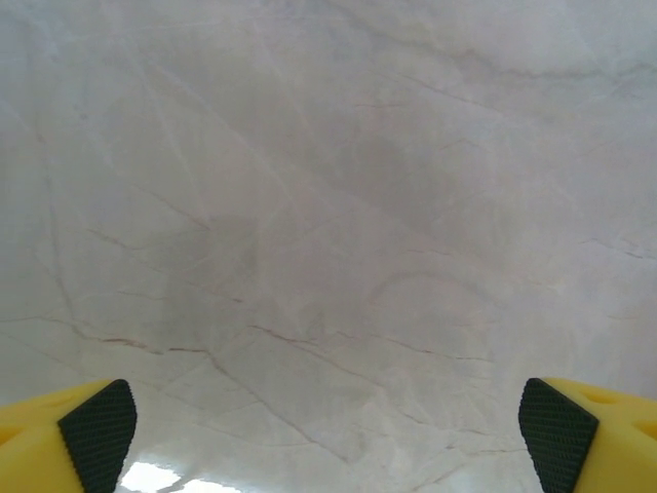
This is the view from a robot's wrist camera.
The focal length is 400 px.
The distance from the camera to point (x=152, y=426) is 115 millimeters.
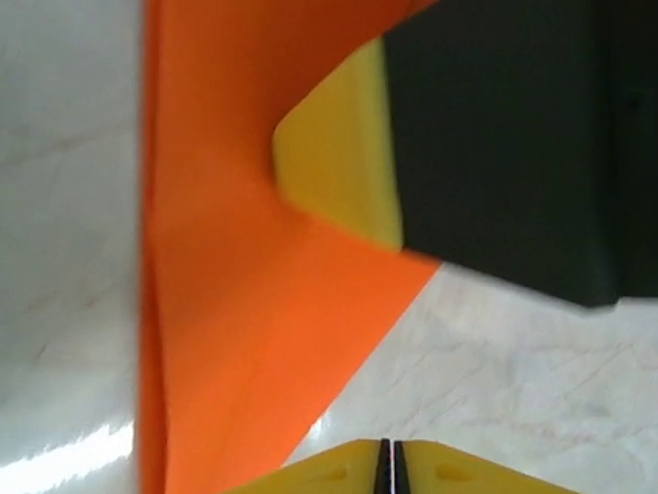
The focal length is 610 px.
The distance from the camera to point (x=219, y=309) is 132 millimeters.
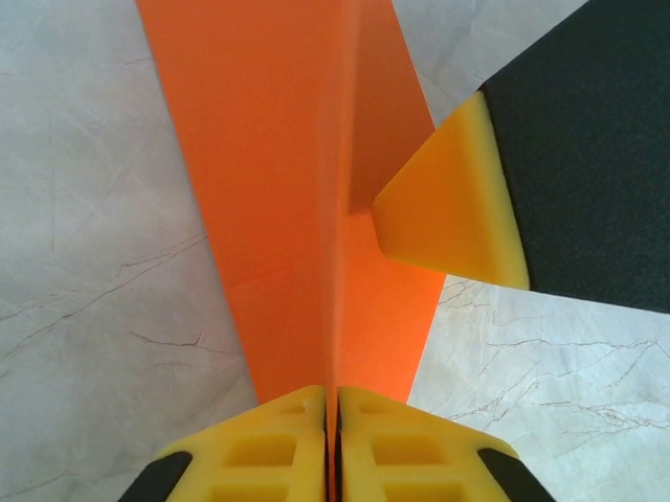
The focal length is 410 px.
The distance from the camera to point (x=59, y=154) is 103 millimeters.
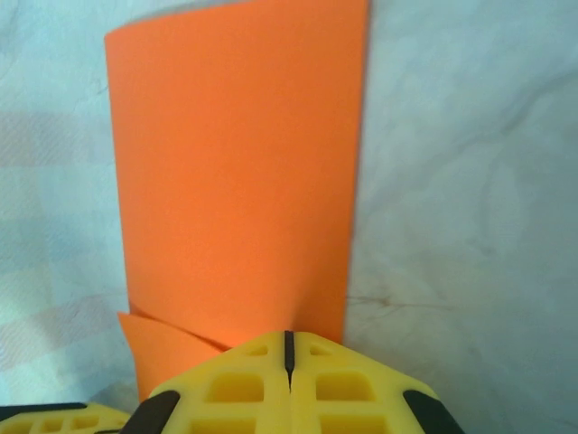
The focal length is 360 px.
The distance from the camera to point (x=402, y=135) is 70 millimeters.
